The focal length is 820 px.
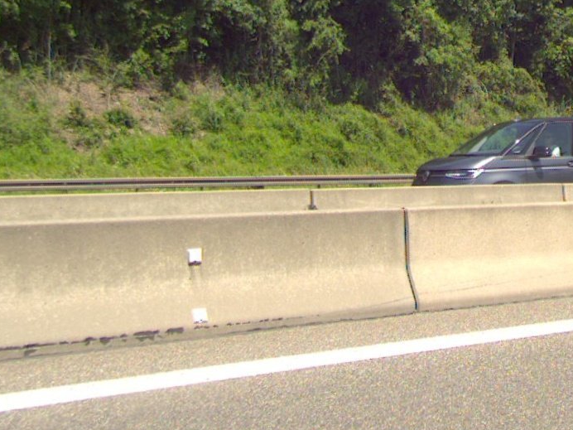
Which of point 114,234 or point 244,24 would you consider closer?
point 114,234

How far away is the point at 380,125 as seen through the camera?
121 feet

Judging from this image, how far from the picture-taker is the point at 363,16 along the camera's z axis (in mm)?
44223

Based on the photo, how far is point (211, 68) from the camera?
37626 mm

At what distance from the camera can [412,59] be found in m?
40.0

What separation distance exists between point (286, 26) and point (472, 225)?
31.7 metres

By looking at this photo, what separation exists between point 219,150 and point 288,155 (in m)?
2.79

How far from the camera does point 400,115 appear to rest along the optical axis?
123ft

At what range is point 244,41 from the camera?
4061cm

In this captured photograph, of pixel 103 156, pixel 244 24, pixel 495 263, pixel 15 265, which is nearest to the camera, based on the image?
pixel 15 265

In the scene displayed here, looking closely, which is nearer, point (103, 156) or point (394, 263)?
point (394, 263)

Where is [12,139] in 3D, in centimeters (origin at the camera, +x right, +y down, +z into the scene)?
(-911, -254, 2958)

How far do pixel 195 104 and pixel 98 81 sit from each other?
398cm

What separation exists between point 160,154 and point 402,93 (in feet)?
49.9

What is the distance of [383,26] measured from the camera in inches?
1652

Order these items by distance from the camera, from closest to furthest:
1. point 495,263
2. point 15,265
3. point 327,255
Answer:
point 15,265 < point 327,255 < point 495,263

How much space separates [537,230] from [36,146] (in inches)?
994

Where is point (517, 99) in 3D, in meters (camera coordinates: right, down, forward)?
(12.53, -5.95, 42.88)

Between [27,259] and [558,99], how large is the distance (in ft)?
137

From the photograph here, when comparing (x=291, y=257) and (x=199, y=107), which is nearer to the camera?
(x=291, y=257)

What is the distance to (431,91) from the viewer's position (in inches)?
1590

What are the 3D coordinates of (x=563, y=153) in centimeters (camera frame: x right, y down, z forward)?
(457, -94, 1297)

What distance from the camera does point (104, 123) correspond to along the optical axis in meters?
32.9
